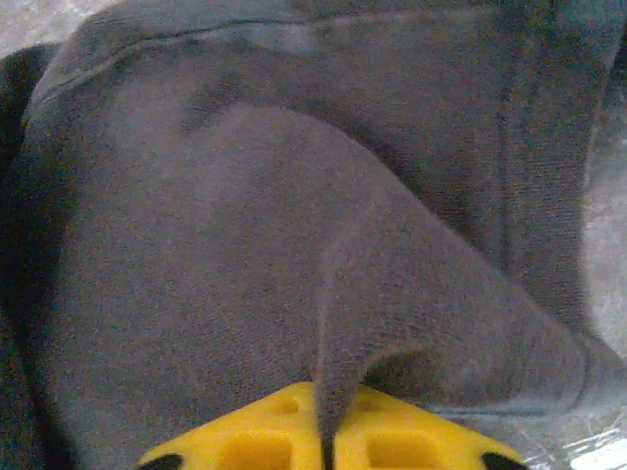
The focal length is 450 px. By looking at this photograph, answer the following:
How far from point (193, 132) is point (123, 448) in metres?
0.09

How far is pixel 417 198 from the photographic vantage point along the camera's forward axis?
0.12 meters

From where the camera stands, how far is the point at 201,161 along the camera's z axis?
0.13 m

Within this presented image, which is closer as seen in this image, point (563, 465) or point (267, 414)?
point (267, 414)

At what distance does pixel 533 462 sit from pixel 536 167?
84 millimetres

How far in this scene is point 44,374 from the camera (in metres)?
0.14

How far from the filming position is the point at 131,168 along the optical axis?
0.434ft

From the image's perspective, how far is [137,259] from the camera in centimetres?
13.0

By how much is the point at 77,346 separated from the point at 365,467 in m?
0.11

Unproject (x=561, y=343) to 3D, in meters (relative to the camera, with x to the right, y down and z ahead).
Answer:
(0.064, 0.028, 0.112)

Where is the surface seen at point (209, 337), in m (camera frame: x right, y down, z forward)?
(-0.028, 0.028, 0.123)

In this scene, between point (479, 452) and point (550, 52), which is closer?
point (479, 452)

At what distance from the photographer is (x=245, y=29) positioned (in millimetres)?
131

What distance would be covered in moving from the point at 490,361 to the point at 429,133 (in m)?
0.06

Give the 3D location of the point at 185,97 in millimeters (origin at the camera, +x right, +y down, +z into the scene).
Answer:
(-37, -40, 130)

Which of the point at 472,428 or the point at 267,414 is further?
the point at 472,428

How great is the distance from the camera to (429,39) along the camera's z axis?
0.12 meters

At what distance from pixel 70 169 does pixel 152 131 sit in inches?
1.12

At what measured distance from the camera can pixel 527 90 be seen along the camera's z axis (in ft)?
0.39

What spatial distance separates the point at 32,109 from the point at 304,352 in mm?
105

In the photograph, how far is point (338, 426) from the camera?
0.07m
